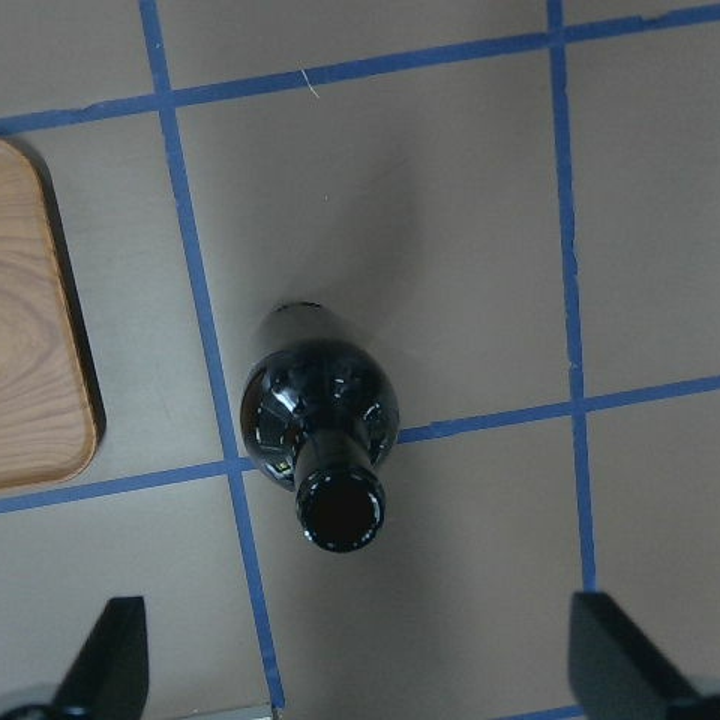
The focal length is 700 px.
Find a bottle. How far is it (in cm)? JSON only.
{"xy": [320, 408], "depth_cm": 29.0}
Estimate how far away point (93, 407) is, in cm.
46.4
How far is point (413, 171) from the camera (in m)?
0.441
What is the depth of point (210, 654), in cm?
51.2
